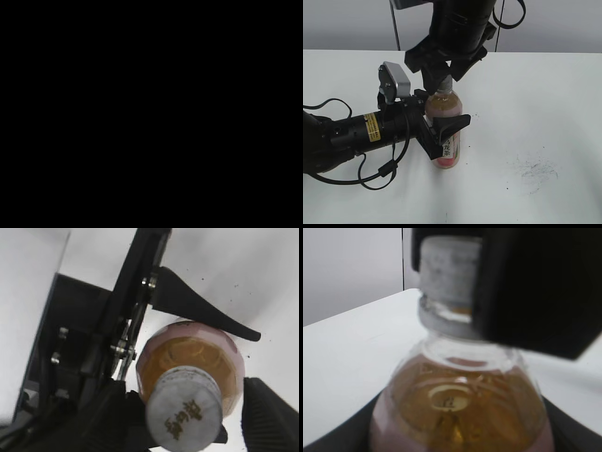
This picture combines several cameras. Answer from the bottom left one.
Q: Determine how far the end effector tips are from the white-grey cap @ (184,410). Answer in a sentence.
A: Measured from the fingertips, the white-grey cap @ (184,410) is 15 mm away.
